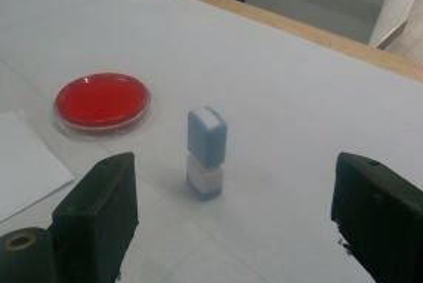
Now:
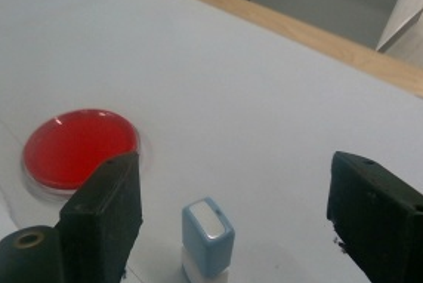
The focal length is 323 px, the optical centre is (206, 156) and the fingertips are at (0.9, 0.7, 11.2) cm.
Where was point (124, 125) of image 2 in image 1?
[138, 86]
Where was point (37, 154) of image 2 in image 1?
[68, 103]
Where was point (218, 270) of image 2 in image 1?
[215, 162]
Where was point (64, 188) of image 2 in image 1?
[91, 127]
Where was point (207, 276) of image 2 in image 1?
[207, 167]
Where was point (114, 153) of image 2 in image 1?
[131, 103]
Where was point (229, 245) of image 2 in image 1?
[224, 135]
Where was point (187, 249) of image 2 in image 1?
[191, 152]
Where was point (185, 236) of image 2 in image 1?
[190, 140]
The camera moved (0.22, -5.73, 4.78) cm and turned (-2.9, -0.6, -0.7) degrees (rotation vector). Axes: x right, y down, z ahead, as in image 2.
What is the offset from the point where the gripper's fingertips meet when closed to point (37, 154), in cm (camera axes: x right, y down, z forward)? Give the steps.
Match in image 1: (68, 103)
Lens distortion: small
Corrected for the turn = (68, 103) rotated by (2.9, 0.6, 0.7) degrees = (71, 85)
Shift in y = 85 − 154 = -69 px
Pixels from centre = 85 − 156 = -71 px
Depth = (focal length × move down − pixels from centre × move ahead) ÷ shift = (323 × (-5.73) − (-71) × 4.78) ÷ (-69) = (-1850.79 − (-339.38)) ÷ (-69) = -1511.41 ÷ (-69) = 21.9 cm
Right of the camera = (x − centre x) × depth ÷ focal length = (37 − 206) × 21.9 ÷ 323 = -11.5 cm
Down from the camera = (y − centre y) × depth ÷ focal length = (154 − 156) × 21.9 ÷ 323 = -0.1 cm
Offset = (right, down, depth) − fingertips = (-11.5, -0.1, 21.9) − (0.9, 0.7, 11.2) = (-12.4, -0.8, 10.7) cm
Between the fingers? no
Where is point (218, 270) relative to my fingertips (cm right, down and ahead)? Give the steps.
Match in image 1: (215, 162)
Lens distortion: small
Corrected for the turn = (215, 162) rotated by (2.9, 0.6, 0.7) degrees = (218, 146)
Shift in y = 146 − 270 = -124 px
Pixels from centre = 146 − 156 = -10 px
Depth = (focal length × move down − pixels from centre × move ahead) ÷ shift = (323 × (-5.73) − (-10) × 4.78) ÷ (-124) = (-1850.79 − (-47.8)) ÷ (-124) = -1802.99 ÷ (-124) = 14.5 cm
Right of the camera = (x − centre x) × depth ÷ focal length = (218 − 206) × 14.5 ÷ 323 = 0.5 cm
Down from the camera = (y − centre y) × depth ÷ focal length = (270 − 156) × 14.5 ÷ 323 = 5.1 cm
Offset = (right, down, depth) − fingertips = (0.5, 5.1, 14.5) − (0.9, 0.7, 11.2) = (-0.4, 4.4, 3.3) cm
Between the fingers? no
